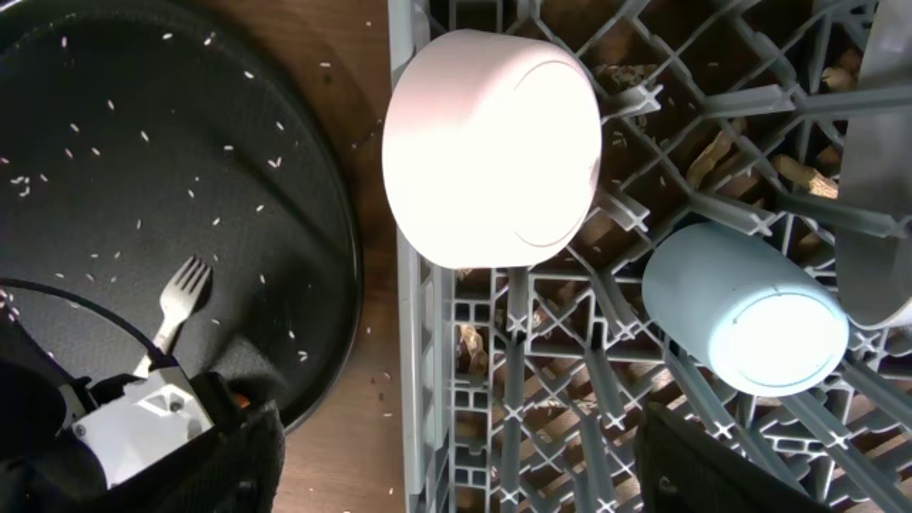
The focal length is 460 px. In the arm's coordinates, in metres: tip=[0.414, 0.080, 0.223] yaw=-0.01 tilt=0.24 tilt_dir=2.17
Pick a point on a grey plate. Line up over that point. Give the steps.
Grey plate: pixel (874, 143)
Spot straight below the gripper: (491, 267)
Offset right in the image ≈ 0.183 m
Offset up in the image ≈ 0.058 m
Image right, in the arm's axes = (cos(yaw), sin(yaw)) = (cos(-0.01), sin(-0.01)) = (1.000, -0.010)
Image up, in the arm's axes = (-sin(yaw), cos(yaw)) = (0.010, 1.000)
Move = offset right × image right + offset up × image up = 0.183 × (1.000, -0.010) + 0.058 × (0.010, 1.000) = (0.184, 0.056) m
New position = tip + move = (0.414, 0.080) + (0.184, 0.056) = (0.598, 0.136) m
Length of the move = √(0.184² + 0.056²) = 0.192 m
Lined up to begin with (within 0.02 m)? 0.192 ≥ 0.02, so no
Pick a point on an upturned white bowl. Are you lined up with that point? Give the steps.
Upturned white bowl: pixel (492, 136)
Spot straight below the gripper: (491, 267)
Offset right in the image ≈ 0.001 m
Offset up in the image ≈ 0.059 m
Image right, in the arm's axes = (cos(yaw), sin(yaw)) = (cos(-0.01), sin(-0.01)) = (1.000, -0.010)
Image up, in the arm's axes = (-sin(yaw), cos(yaw)) = (0.010, 1.000)
Move = offset right × image right + offset up × image up = 0.001 × (1.000, -0.010) + 0.059 × (0.010, 1.000) = (0.002, 0.059) m
New position = tip + move = (0.414, 0.080) + (0.002, 0.059) = (0.416, 0.139) m
Length of the move = √(0.002² + 0.059²) = 0.059 m
Lined up (within 0.02 m)? 0.059 ≥ 0.02, so no
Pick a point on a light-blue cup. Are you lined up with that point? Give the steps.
Light-blue cup: pixel (748, 314)
Spot straight below the gripper: (491, 267)
Offset right in the image ≈ 0.112 m
Offset up in the image ≈ -0.014 m
Image right, in the arm's axes = (cos(yaw), sin(yaw)) = (cos(-0.01), sin(-0.01)) = (1.000, -0.010)
Image up, in the arm's axes = (-sin(yaw), cos(yaw)) = (0.010, 1.000)
Move = offset right × image right + offset up × image up = 0.112 × (1.000, -0.010) + (-0.014) × (0.010, 1.000) = (0.112, -0.015) m
New position = tip + move = (0.414, 0.080) + (0.112, -0.015) = (0.526, 0.065) m
Length of the move = √(0.112² + (-0.015)²) = 0.113 m
Lined up (within 0.02 m)? 0.113 ≥ 0.02, so no
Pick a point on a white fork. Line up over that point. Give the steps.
White fork: pixel (178, 298)
Spot straight below the gripper: (491, 267)
Offset right in the image ≈ -0.244 m
Offset up in the image ≈ -0.058 m
Image right, in the arm's axes = (cos(yaw), sin(yaw)) = (cos(-0.01), sin(-0.01)) = (1.000, -0.010)
Image up, in the arm's axes = (-sin(yaw), cos(yaw)) = (0.010, 1.000)
Move = offset right × image right + offset up × image up = -0.244 × (1.000, -0.010) + (-0.058) × (0.010, 1.000) = (-0.245, -0.056) m
New position = tip + move = (0.414, 0.080) + (-0.245, -0.056) = (0.169, 0.024) m
Length of the move = √((-0.245)² + (-0.056)²) = 0.251 m
Lined up to begin with (within 0.02 m)? 0.251 ≥ 0.02, so no
